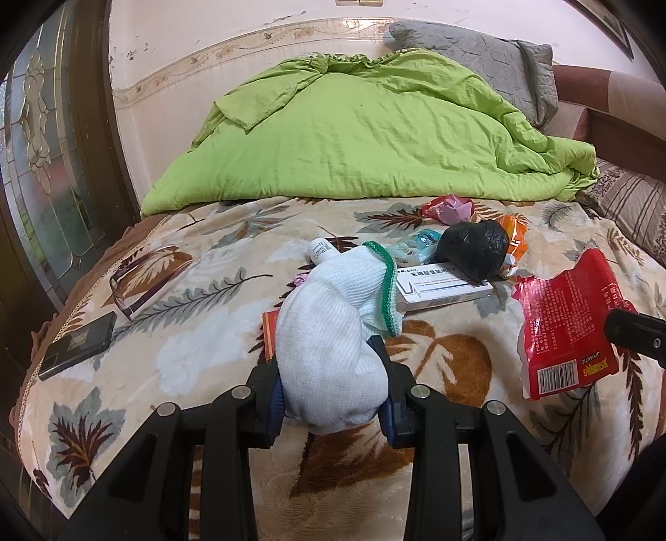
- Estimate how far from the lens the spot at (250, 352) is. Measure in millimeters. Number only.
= 197
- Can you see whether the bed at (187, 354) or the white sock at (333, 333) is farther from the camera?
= bed
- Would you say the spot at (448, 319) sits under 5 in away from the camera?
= nope
